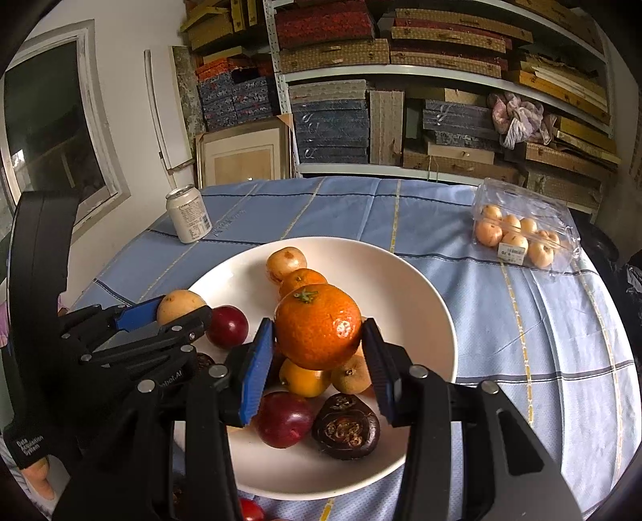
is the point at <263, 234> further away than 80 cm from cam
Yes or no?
no
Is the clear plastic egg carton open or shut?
shut
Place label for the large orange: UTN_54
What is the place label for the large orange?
UTN_54
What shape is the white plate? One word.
round
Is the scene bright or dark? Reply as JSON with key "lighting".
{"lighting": "bright"}
